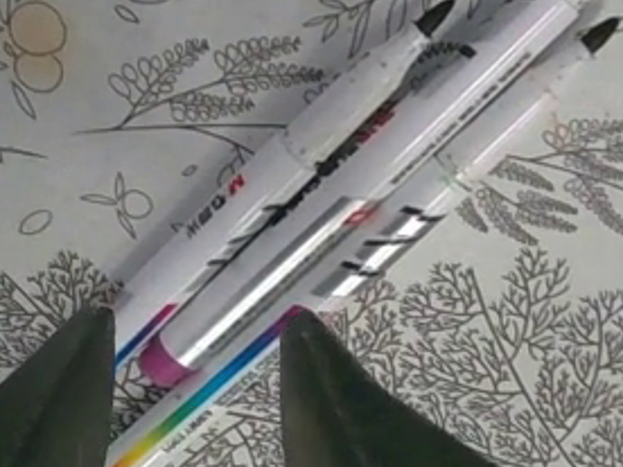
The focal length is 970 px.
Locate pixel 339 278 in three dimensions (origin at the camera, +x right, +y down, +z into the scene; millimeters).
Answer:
(4, 8, 176)

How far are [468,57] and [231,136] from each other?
0.143 ft

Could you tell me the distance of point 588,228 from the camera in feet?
0.596

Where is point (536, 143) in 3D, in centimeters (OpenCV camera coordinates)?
(3.9, -1.6, 17.4)

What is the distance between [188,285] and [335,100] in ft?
0.147

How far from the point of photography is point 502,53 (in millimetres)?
158

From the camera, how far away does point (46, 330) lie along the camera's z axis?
19.1 cm

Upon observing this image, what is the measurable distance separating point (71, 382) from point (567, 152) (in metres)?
0.104

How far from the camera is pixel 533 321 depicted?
190 mm

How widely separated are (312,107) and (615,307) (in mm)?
70

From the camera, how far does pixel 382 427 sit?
9.7 centimetres

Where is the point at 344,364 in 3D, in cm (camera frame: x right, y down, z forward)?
(0.3, 1.5, 11.7)

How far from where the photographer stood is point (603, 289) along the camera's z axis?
0.187m

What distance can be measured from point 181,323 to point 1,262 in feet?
0.123

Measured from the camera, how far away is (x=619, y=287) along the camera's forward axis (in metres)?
0.187

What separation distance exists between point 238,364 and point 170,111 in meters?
0.051

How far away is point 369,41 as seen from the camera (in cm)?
16.7

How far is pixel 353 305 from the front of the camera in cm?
18.9
